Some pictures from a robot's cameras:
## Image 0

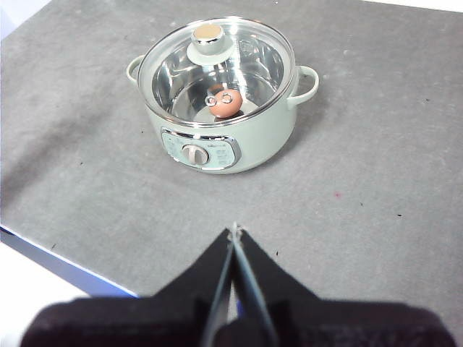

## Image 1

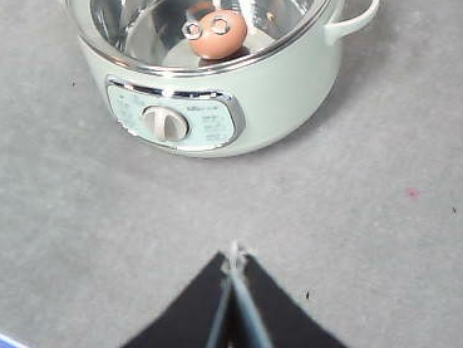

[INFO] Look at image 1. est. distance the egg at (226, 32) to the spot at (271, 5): 2.9 inches
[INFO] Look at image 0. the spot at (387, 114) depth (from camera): 22.5 inches
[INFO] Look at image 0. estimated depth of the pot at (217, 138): 17.5 inches
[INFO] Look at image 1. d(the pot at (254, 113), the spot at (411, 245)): 6.8 inches
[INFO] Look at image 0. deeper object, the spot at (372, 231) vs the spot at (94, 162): the spot at (94, 162)
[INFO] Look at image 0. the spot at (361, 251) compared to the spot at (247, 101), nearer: the spot at (361, 251)
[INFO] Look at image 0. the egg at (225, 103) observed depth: 20.8 inches
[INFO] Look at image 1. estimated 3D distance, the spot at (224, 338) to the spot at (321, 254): 14.9 inches
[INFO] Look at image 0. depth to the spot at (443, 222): 18.0 inches
